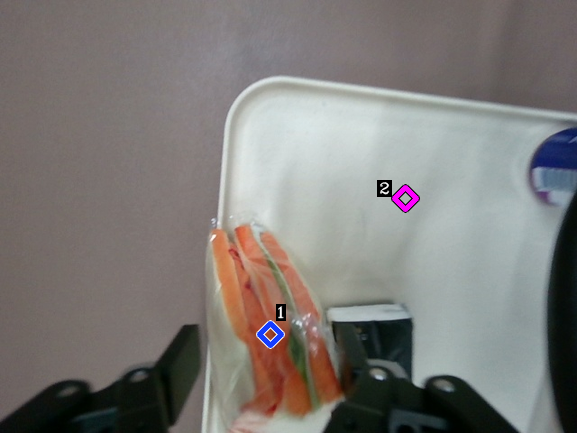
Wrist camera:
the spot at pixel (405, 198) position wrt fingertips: 3.3 inches right, 2.2 inches up and 3.1 inches forward.
